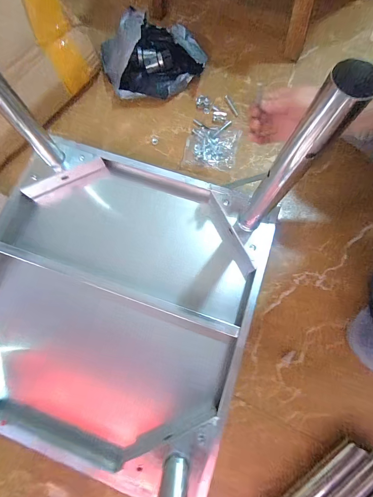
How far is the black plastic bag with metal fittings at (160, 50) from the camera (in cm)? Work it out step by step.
Endpoints: (100, 56), (207, 56)
Actual size ≈ 23.8 cm
Size in pixels = 207 - 100 = 107 px
Focal length ≈ 270 px
Distance from the camera = focal length × actual size / size in pixels = 270 × 23.8 / 107 = 60.1 cm
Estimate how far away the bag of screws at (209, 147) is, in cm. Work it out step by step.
Endpoints: (184, 150), (237, 150)
Actual size ≈ 11.4 cm
Size in pixels = 237 - 184 = 53 px
Distance from the camera = focal length × actual size / size in pixels = 270 × 11.4 / 53 = 58.1 cm
